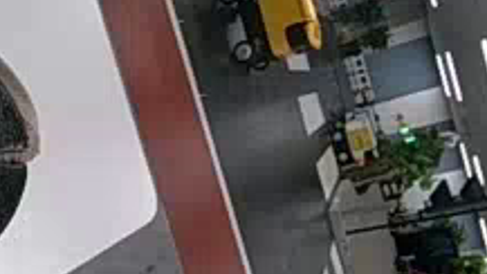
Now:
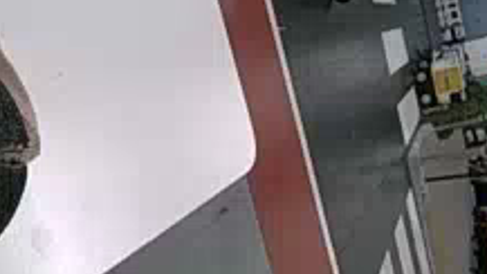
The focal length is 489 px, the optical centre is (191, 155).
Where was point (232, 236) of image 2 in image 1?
out of view
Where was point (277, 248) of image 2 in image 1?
out of view
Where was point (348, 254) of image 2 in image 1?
out of view
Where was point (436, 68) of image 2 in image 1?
[349, 128]
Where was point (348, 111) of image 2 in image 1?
[270, 169]
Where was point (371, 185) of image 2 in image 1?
[295, 239]
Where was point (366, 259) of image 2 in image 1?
out of view
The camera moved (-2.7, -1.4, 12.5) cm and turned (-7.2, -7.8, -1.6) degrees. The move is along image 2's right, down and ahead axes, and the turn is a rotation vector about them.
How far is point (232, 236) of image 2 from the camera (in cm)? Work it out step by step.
Match in image 1: out of view, so can't triangulate
Depth by eye ≈ 212.9 cm
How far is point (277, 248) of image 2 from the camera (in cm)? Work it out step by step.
Match in image 1: out of view, so can't triangulate
Depth by eye ≈ 254.7 cm
